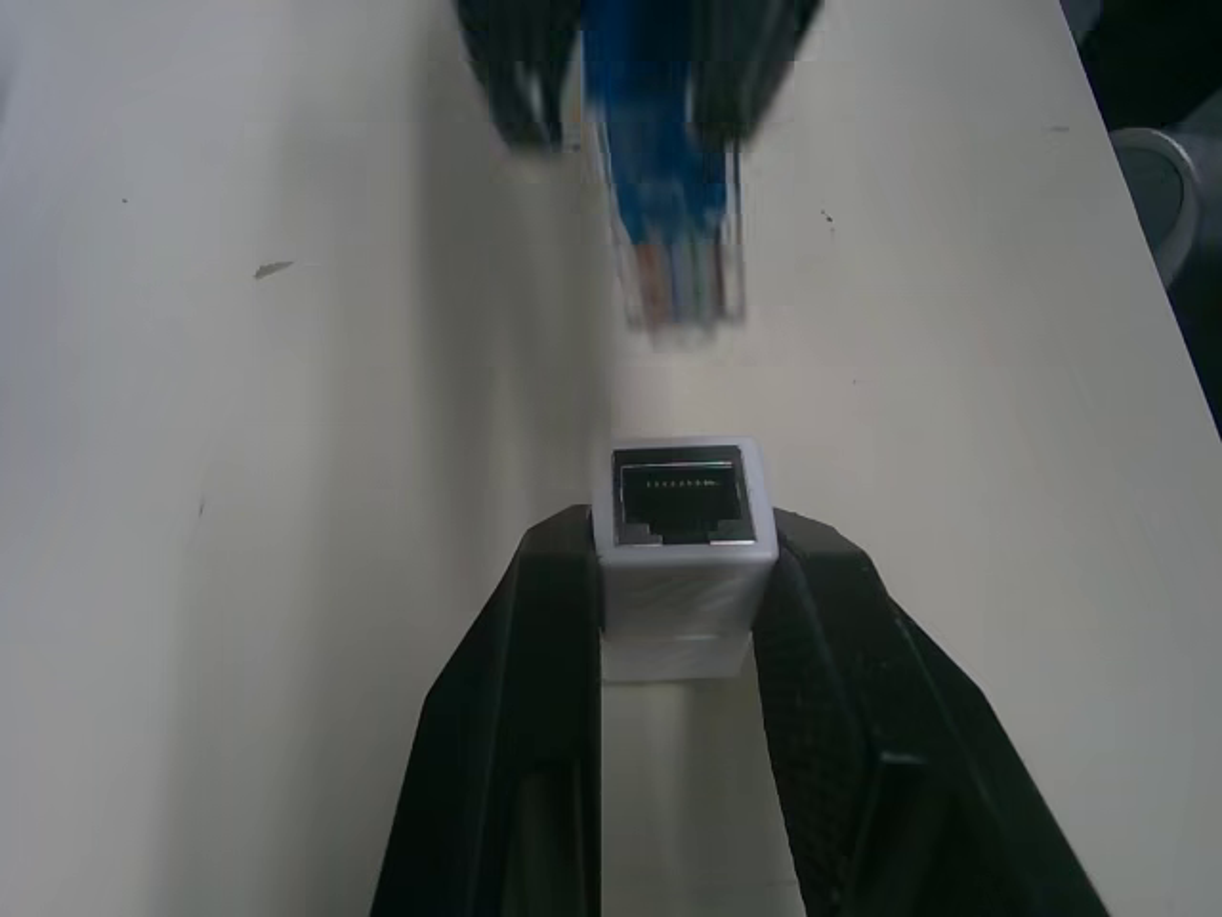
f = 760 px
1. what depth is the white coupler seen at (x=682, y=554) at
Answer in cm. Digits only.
8.1
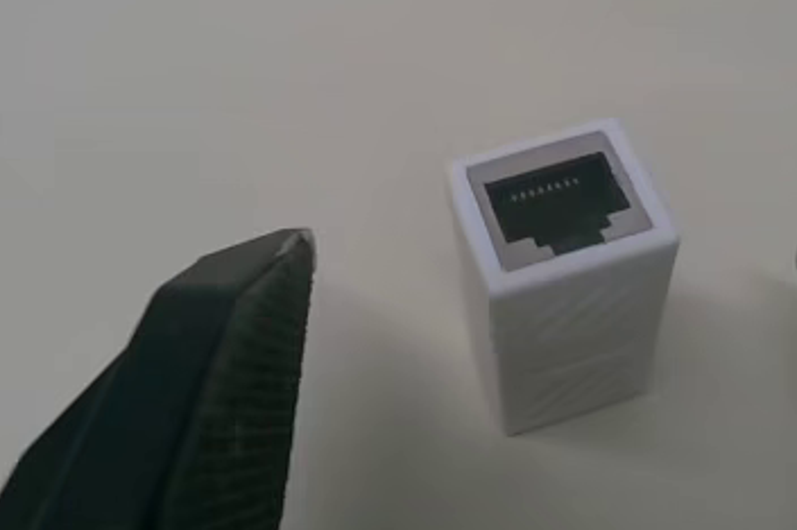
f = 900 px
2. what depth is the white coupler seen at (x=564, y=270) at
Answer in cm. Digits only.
8.7
